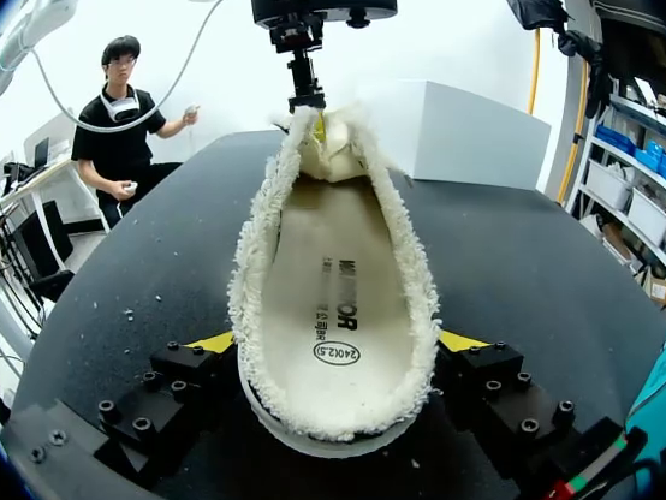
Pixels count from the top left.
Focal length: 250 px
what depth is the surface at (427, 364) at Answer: 75 millimetres
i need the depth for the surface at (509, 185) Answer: 361 millimetres
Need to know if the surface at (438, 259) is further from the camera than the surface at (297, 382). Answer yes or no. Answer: Yes
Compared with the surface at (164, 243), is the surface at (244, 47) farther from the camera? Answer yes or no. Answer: Yes
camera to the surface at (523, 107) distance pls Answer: 1087 millimetres
